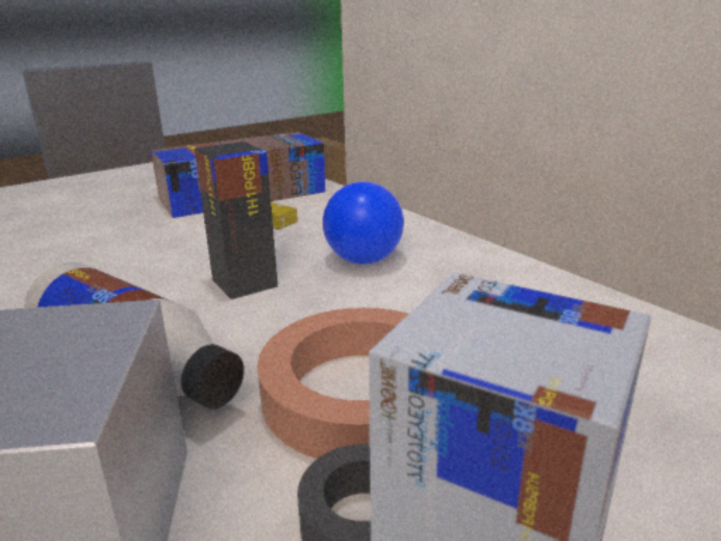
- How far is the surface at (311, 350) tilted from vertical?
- roughly 0°
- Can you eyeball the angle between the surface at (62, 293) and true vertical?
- roughly 55°
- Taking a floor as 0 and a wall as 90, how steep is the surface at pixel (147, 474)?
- roughly 90°
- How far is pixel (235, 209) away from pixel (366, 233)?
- roughly 100 millimeters
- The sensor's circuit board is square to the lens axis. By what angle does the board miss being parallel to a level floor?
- roughly 65°
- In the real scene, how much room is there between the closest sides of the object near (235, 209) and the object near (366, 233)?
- roughly 48 millimeters
